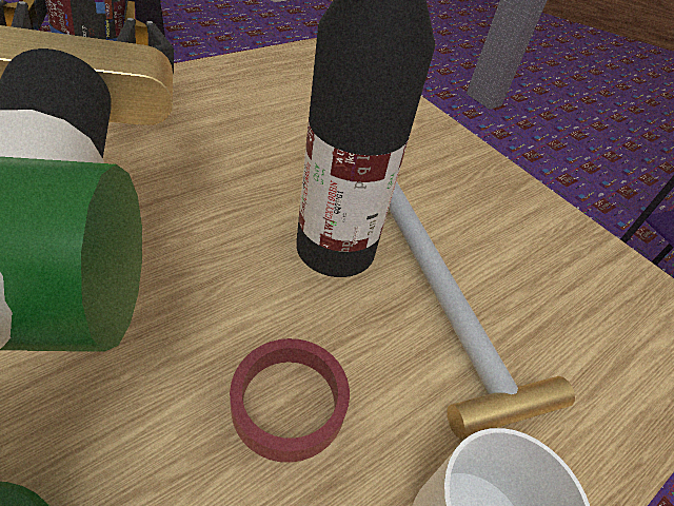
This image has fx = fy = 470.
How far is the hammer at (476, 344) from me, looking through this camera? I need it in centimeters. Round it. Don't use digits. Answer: forty-three centimetres
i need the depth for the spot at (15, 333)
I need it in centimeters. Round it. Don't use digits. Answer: nineteen centimetres
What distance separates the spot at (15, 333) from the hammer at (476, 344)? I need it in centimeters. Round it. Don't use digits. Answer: thirty-five centimetres
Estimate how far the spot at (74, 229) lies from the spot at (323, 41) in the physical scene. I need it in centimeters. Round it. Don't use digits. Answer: twenty-two centimetres
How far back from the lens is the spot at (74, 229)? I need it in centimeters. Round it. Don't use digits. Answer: eighteen centimetres
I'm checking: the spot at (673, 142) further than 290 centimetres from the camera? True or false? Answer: false
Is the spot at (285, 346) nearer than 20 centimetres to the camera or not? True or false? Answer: false
